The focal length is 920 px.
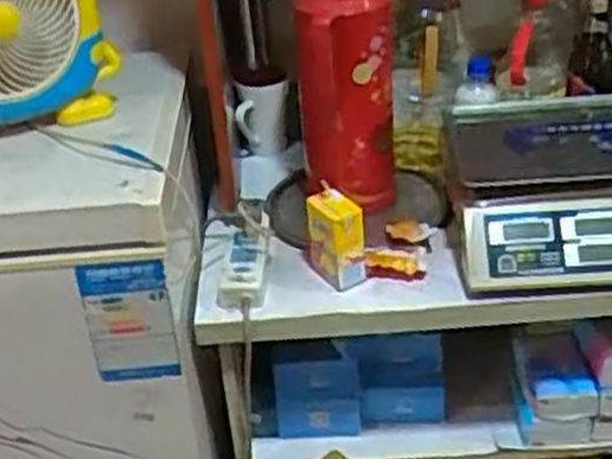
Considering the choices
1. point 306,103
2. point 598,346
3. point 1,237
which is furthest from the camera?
point 306,103

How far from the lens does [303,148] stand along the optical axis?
1335mm

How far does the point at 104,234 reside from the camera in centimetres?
95.1

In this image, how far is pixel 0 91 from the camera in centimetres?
107.8

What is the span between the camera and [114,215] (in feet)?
3.084

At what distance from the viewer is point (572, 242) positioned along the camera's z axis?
106.7cm

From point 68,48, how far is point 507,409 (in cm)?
74.7

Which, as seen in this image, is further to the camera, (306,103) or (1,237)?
(306,103)

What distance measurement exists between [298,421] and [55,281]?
44.6 cm

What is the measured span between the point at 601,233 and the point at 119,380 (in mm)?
580

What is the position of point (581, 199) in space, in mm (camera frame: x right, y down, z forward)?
(319, -35, 1076)

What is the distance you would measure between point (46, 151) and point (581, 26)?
0.770 meters

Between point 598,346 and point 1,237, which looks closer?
point 1,237

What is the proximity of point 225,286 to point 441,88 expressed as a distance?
1.589 ft

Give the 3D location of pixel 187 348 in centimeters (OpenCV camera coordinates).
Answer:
(-13.4, 13.5, 104.4)

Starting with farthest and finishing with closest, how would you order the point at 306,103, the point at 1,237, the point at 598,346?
the point at 306,103 → the point at 598,346 → the point at 1,237

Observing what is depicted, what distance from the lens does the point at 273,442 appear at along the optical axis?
1242 mm

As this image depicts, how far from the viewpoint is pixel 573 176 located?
1089 mm

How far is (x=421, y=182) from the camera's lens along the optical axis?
131.6 centimetres

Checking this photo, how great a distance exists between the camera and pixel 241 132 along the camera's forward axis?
4.537 feet

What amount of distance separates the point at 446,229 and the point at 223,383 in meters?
0.346

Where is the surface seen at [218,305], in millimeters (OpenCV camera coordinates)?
(-105, 91, 1102)
